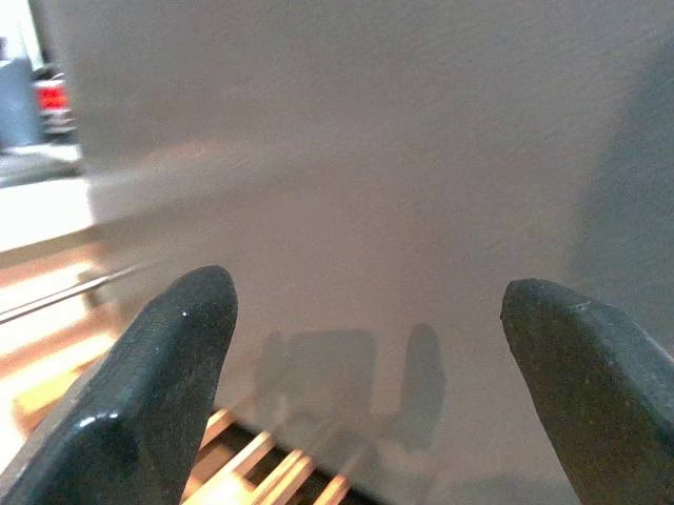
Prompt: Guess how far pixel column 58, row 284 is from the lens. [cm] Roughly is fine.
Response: Its depth is about 42cm.

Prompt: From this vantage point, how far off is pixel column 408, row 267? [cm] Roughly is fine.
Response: It's about 19cm away.

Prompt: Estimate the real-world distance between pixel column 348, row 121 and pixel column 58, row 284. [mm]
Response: Around 384mm, point to point.

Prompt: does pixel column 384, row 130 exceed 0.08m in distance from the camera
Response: yes

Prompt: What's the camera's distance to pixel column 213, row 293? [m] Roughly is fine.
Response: About 0.08m.

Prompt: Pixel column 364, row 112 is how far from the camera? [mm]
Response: Close to 171mm.

